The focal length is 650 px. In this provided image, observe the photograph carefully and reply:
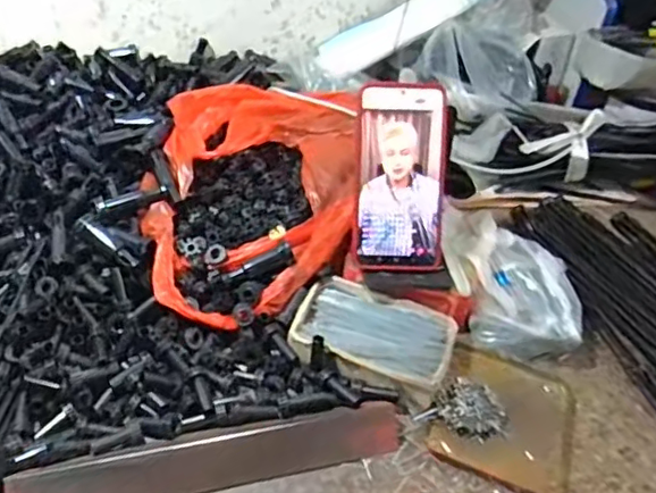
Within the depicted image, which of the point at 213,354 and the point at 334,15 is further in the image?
the point at 334,15

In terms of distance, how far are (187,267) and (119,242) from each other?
66mm

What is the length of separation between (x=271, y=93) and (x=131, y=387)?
0.363 m

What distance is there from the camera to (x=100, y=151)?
633mm

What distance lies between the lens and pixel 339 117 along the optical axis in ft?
2.258

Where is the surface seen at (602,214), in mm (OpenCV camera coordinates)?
(316, -41, 806)

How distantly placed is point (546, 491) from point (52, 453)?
1.205ft

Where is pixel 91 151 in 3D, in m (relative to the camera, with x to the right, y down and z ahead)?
(-0.244, -0.098, 0.633)

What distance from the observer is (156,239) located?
574 mm

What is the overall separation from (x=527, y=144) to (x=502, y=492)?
1.417ft

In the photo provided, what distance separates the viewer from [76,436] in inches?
18.91

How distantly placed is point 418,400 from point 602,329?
0.214 m

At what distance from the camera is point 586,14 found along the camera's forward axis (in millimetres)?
917

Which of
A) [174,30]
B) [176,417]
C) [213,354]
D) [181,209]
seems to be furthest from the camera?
[174,30]

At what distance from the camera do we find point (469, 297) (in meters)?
0.600

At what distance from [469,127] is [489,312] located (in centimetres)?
31.0

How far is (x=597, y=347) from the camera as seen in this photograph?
0.640 metres

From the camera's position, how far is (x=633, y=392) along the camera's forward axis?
0.601 meters

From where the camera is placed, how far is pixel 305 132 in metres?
0.689

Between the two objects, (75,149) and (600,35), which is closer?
(75,149)

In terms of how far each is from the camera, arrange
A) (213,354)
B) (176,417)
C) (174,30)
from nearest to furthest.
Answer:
1. (176,417)
2. (213,354)
3. (174,30)

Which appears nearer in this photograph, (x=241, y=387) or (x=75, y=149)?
(x=241, y=387)

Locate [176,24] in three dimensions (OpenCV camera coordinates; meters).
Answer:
(-0.200, -0.292, 0.810)
